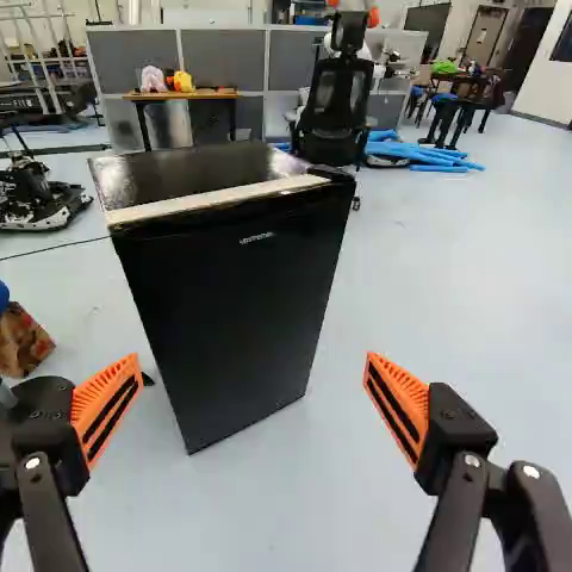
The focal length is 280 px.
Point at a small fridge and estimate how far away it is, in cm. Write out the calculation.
Pixel: (231, 287)
Edges: (136, 308), (344, 233)
Apparent span = sqrt((344 - 136)^2 + (308 - 233)^2) = 221 px
Physical span ≈ 44.4 cm
Depth = focal length * physical span / apparent span = 280 * 44.4 / 221 = 56.3 cm
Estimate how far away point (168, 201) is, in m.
0.476
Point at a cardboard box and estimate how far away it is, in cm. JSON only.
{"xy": [17, 341], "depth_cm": 105.0}
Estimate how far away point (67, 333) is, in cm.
131.0
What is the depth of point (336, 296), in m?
1.500
